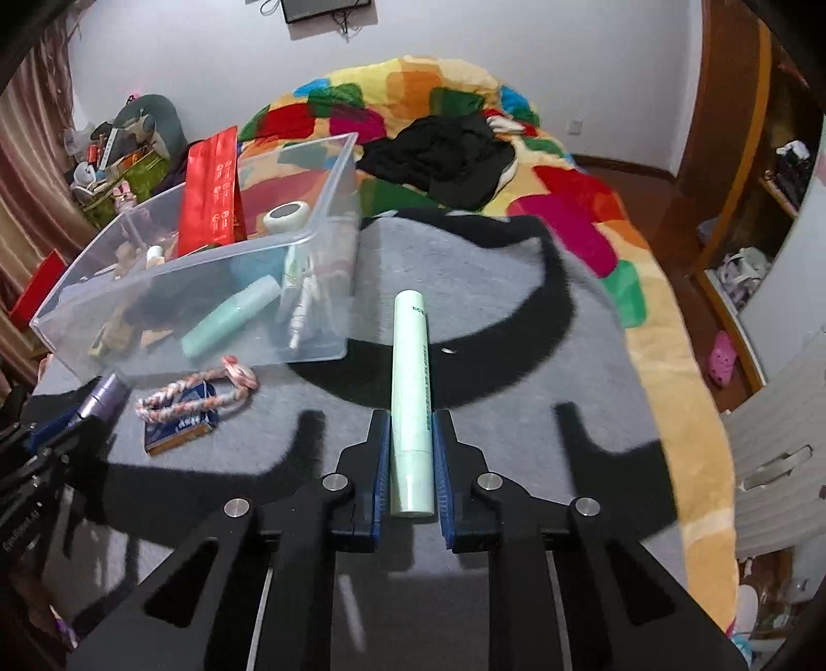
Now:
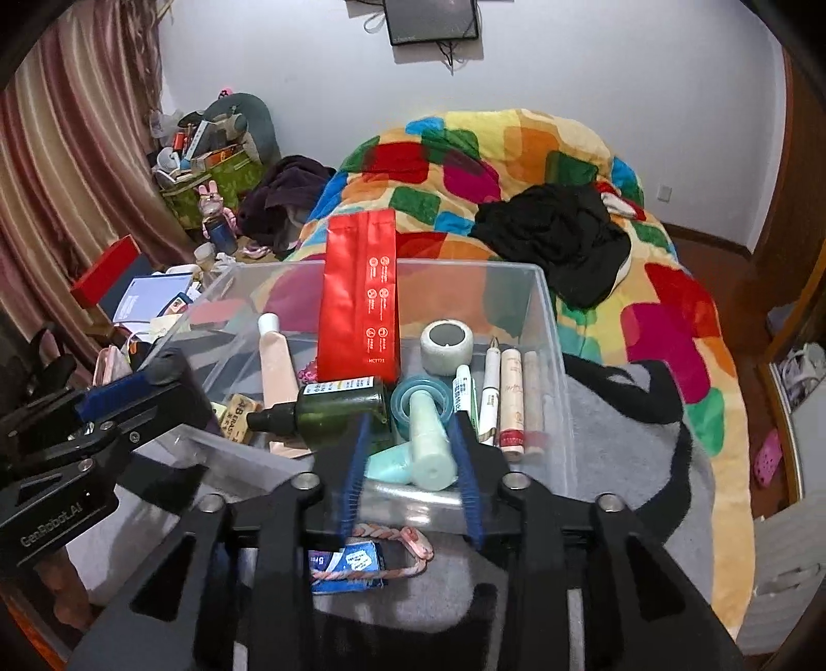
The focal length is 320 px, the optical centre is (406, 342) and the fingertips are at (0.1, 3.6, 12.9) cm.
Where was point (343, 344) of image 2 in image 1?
[196, 233]
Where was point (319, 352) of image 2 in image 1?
[179, 246]
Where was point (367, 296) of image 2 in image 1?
[214, 192]
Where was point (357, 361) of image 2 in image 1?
[205, 242]
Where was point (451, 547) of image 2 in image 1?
[280, 379]
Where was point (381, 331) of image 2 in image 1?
[224, 214]
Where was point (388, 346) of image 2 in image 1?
[229, 223]
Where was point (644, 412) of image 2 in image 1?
[497, 235]
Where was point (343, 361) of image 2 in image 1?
[195, 245]
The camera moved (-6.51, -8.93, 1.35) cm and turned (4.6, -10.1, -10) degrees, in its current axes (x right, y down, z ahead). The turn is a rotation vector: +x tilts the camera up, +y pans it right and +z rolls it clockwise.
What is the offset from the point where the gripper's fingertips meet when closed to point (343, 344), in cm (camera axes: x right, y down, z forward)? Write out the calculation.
Same point in image 1: (196, 233)
Lens distortion: too large to triangulate
Depth by eye ~ 20.9 cm
Right of the camera = (x - centre x) * depth / focal length = (343 - 406) * 20.9 / 320 = -4.1 cm
Down from the camera = (y - centre y) * depth / focal length = (344 - 342) * 20.9 / 320 = 0.1 cm
Offset = (right, down, depth) - fingertips = (-4.1, 0.1, 20.9) - (0.1, 3.6, 12.9) = (-4.2, -3.5, 8.0) cm
Between the fingers? no
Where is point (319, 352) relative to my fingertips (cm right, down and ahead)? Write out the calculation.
Same point in image 1: (179, 246)
Lens distortion: too large to triangulate
Depth by eye ~ 21.2 cm
Right of the camera = (x - centre x) * depth / focal length = (319 - 406) * 21.2 / 320 = -5.8 cm
Down from the camera = (y - centre y) * depth / focal length = (352 - 342) * 21.2 / 320 = 0.7 cm
Offset = (right, down, depth) - fingertips = (-5.8, 0.7, 21.2) - (0.1, 3.6, 12.9) = (-5.9, -2.9, 8.3) cm
Between the fingers? no
